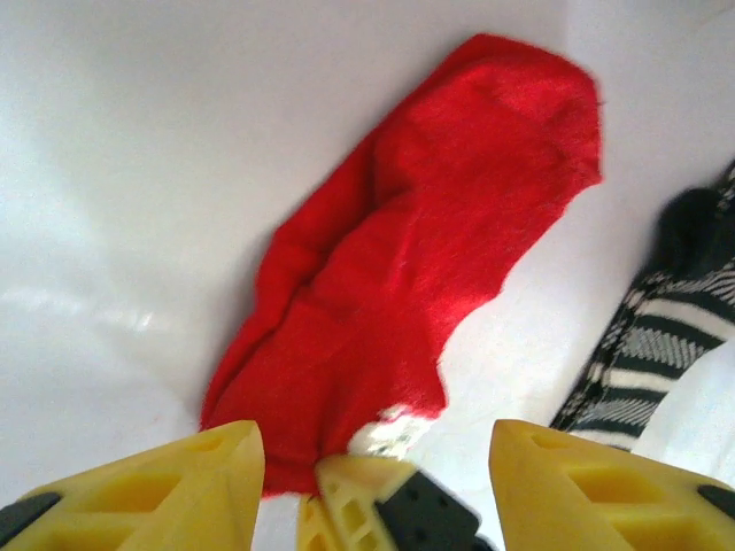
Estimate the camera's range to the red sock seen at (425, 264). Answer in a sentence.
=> The camera is separated from the red sock seen at (425, 264) by 168 mm.
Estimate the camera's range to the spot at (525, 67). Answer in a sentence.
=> The camera is separated from the spot at (525, 67) by 151 mm.
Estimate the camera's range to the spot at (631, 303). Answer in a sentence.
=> The camera is separated from the spot at (631, 303) by 238 mm.
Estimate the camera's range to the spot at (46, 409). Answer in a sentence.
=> The camera is separated from the spot at (46, 409) by 142 mm.
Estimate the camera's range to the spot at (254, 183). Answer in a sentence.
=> The camera is separated from the spot at (254, 183) by 140 mm.
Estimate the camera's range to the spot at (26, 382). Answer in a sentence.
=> The camera is separated from the spot at (26, 382) by 136 mm.
